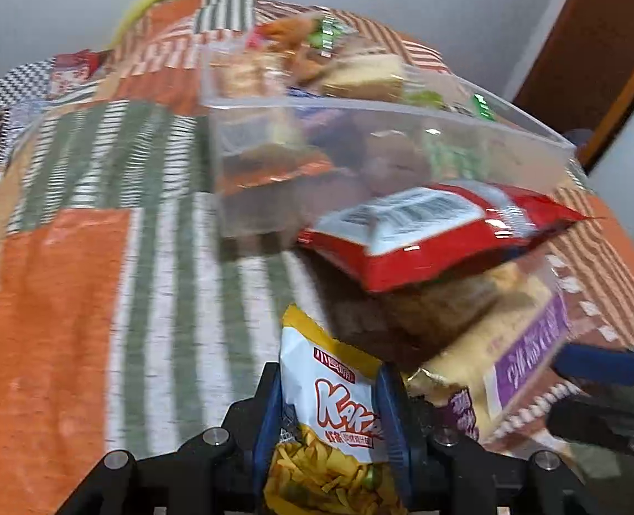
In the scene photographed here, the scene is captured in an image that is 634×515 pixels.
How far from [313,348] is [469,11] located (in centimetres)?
206.0

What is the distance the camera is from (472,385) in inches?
3.97

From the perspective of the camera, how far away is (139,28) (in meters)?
0.520

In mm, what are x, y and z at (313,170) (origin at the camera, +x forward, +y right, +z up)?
(157, -2, 41)

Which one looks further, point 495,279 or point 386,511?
point 495,279

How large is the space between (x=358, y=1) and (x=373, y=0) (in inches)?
3.01

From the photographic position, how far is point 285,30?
207mm

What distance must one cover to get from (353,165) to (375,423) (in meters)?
0.117

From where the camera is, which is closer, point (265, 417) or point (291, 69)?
point (265, 417)

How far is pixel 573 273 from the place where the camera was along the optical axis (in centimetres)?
21.2

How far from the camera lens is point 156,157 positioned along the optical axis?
21.1 cm

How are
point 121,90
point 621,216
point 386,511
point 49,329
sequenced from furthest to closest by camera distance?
point 621,216
point 121,90
point 49,329
point 386,511

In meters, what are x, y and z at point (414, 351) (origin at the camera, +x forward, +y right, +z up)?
(0.148, 0.045, -0.043)

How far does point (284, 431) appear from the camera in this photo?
97mm

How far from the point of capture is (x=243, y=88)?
165 millimetres

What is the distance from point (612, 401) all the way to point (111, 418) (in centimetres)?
19.5

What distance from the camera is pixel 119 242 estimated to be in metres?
0.174

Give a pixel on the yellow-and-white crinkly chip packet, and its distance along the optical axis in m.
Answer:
(333, 438), 0.092 m

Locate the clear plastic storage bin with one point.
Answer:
[388,118]
